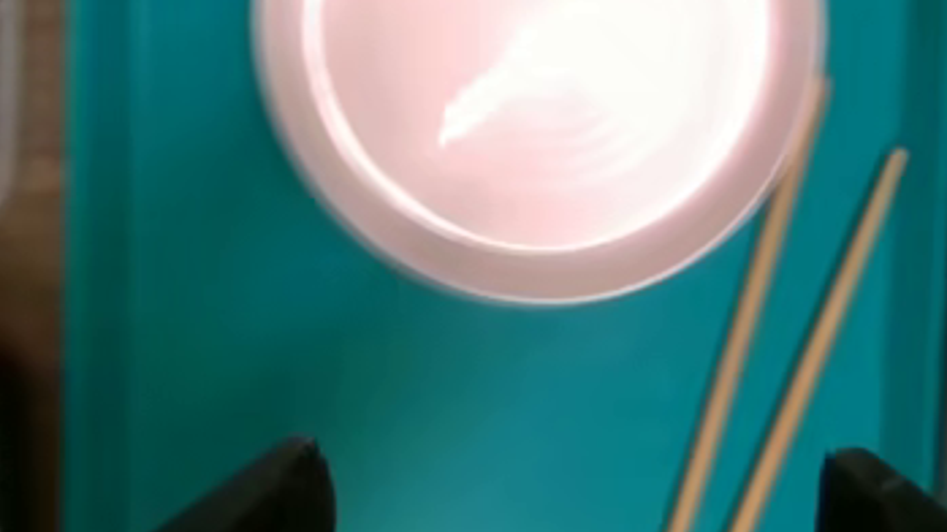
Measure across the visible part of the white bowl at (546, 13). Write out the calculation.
Actual span: about 18.9 cm
Endpoints: (256, 13), (820, 13)
Apparent span = 820 - 256 = 564 px
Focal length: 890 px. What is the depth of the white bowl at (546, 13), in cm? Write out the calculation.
Distance = focal length * actual span / apparent span = 890 * 18.9 / 564 = 29.8 cm
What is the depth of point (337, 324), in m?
0.300
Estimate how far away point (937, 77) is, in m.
0.329
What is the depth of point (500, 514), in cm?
31.6
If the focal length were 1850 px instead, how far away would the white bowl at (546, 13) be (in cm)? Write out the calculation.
Distance = focal length * actual span / apparent span = 1850 * 18.9 / 564 = 62.0 cm
